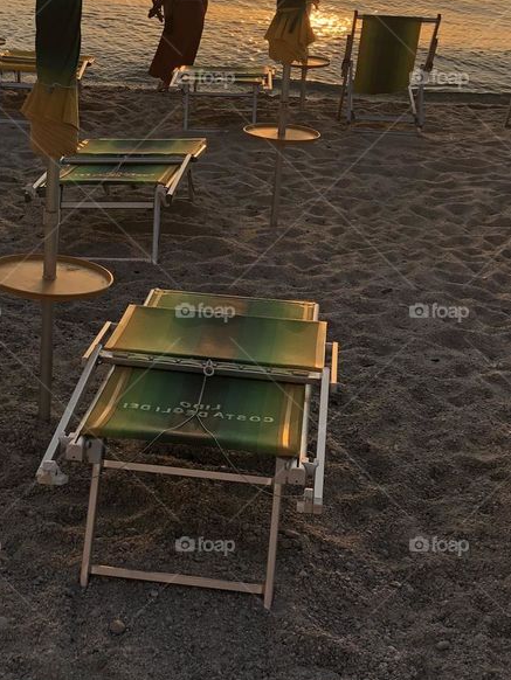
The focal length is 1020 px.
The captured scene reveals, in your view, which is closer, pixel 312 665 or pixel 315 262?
pixel 312 665

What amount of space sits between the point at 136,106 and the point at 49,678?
25.3 feet

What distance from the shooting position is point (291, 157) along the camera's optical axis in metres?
8.63

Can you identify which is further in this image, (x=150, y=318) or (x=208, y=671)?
(x=150, y=318)

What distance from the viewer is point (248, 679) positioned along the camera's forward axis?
312 centimetres

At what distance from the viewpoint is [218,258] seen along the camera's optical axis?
6.25 meters

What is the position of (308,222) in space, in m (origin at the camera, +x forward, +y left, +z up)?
(6.96, -0.36, 0.81)

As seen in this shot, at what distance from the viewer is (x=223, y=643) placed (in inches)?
128

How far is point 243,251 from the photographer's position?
6389 mm

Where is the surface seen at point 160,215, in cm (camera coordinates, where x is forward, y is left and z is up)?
(655, 62, 81)

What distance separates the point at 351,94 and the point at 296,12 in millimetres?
3392

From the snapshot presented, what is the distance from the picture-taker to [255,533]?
382 centimetres

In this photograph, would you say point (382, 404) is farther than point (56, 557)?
Yes

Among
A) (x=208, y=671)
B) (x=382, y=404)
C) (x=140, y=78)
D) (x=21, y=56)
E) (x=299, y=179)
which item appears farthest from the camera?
(x=140, y=78)

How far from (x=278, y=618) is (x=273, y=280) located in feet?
9.36

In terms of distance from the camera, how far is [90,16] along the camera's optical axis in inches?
678

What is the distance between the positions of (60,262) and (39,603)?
1383mm

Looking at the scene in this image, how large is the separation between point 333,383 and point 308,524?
0.54 meters

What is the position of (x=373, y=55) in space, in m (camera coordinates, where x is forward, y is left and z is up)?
(9.38, -1.10, 2.66)

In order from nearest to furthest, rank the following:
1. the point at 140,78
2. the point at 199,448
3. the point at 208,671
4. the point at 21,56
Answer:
1. the point at 208,671
2. the point at 199,448
3. the point at 21,56
4. the point at 140,78

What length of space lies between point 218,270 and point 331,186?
2.08m

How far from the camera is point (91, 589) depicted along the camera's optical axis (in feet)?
11.2

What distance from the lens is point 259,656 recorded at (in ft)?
10.5
